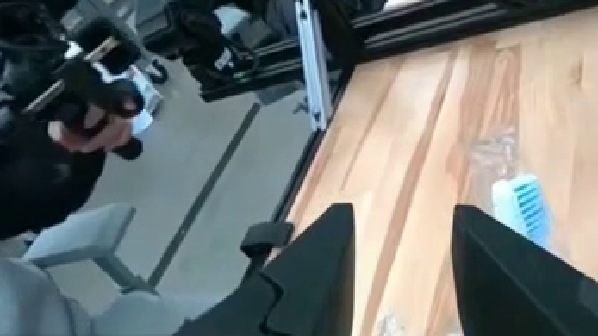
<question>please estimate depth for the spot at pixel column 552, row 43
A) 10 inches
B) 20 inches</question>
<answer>B</answer>
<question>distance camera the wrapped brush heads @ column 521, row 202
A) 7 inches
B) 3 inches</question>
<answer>A</answer>
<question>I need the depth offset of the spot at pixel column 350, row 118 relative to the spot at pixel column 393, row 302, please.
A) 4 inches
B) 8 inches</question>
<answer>B</answer>
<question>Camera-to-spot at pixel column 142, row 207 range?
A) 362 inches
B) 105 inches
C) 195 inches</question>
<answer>B</answer>
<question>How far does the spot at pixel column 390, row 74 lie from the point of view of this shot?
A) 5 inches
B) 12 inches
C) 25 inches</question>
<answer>C</answer>
